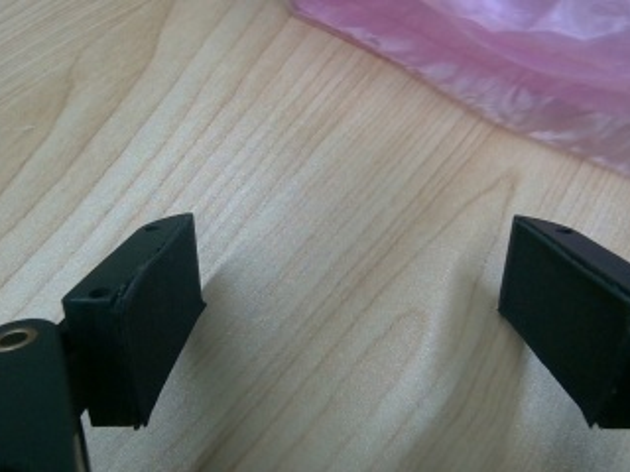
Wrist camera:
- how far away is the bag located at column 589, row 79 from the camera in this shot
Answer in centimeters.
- Estimated at 13.6 centimeters.
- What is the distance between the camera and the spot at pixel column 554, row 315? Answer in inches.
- Roughly 3.0 inches from the viewpoint.
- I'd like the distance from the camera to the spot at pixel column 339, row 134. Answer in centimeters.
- Depth: 12.7 centimeters.
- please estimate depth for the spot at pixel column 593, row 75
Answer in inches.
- The spot at pixel column 593, row 75 sits about 5.4 inches away.
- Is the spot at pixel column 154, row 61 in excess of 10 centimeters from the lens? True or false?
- True.
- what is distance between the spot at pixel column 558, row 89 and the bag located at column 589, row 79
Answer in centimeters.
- 1.2 centimeters or so.
